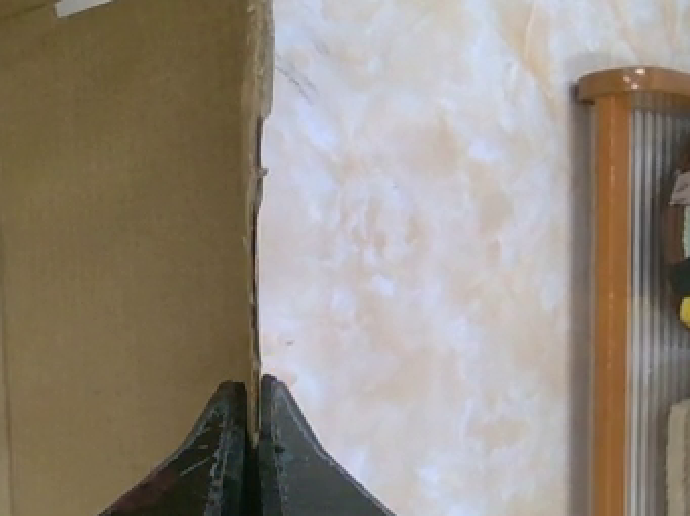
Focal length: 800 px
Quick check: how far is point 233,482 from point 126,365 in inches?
about 3.9 in
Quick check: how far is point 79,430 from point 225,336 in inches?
about 2.3 in
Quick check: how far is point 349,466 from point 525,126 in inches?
about 7.0 in
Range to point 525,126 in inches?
about 14.8 in
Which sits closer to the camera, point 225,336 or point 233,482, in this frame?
point 233,482
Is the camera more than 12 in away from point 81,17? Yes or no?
no
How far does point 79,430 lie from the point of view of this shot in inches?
about 7.7 in
